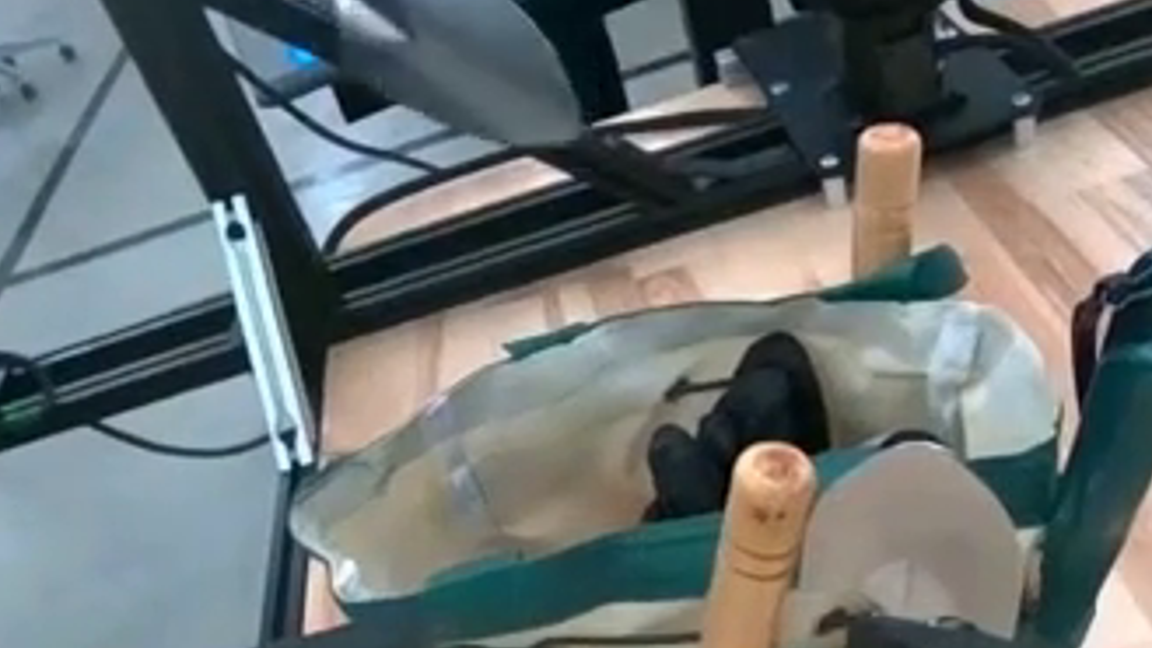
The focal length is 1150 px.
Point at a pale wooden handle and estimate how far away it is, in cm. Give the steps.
Pixel: (891, 148)
Edges: (882, 269), (890, 126)
Size in pixels = sqrt((890 - 882)^2 + (269 - 126)^2) = 143 px
Real size ≈ 4.0 cm
Distance from the camera = focal length * real size / size in pixels = 1150 * 4.0 / 143 = 32.2 cm
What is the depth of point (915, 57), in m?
0.617
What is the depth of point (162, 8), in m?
0.558
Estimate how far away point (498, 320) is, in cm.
65.6
